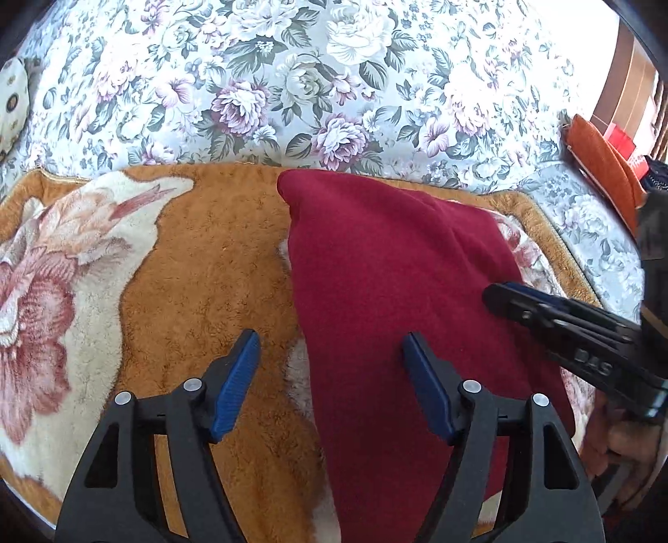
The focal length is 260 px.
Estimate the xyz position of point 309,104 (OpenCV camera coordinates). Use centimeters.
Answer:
(-2.9, -23.3, 30.0)

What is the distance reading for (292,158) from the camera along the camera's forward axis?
343 millimetres

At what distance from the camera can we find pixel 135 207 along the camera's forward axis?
234 mm

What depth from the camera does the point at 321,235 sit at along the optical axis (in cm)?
14.8

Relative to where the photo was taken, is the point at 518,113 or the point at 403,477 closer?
the point at 403,477

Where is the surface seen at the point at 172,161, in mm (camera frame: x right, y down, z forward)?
(-238, -170, 307)

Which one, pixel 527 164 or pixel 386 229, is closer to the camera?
pixel 386 229

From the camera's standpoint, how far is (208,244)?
219 mm

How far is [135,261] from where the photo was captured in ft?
0.61

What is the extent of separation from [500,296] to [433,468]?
0.10m

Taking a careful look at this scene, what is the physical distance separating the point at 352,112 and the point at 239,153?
0.17m

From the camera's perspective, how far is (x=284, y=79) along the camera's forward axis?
0.28 meters

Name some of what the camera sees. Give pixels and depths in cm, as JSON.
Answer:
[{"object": "dark red garment", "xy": [401, 293], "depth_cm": 13.3}, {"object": "orange plush blanket", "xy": [201, 272], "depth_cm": 19.7}, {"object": "floral bedspread", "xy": [292, 84], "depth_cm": 28.0}]

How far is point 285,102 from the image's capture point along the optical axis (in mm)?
291

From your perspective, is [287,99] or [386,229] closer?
[386,229]

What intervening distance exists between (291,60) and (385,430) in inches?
16.12

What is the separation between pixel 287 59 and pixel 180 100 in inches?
6.36

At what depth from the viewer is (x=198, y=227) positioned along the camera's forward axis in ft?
0.76
